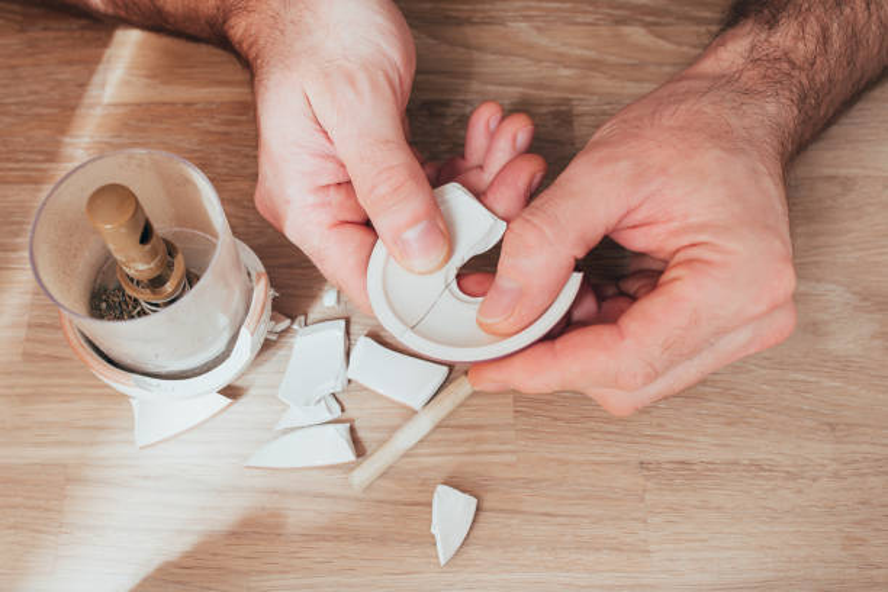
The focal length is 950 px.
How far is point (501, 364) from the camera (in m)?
0.355
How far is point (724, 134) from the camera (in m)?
0.362
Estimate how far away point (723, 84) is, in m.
0.383
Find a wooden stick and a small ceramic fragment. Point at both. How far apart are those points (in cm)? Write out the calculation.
Wooden stick: pixel (411, 433), depth: about 36.5 cm
Small ceramic fragment: pixel (441, 295), depth: about 36.7 cm
Difference in the image plane: about 5.4 cm
Depth difference = 36.7 - 36.5 = 0.2 cm
Straight-line distance = sqrt(difference in the image plane^2 + depth difference^2) = sqrt(5.4^2 + 0.2^2) = 5.4 cm
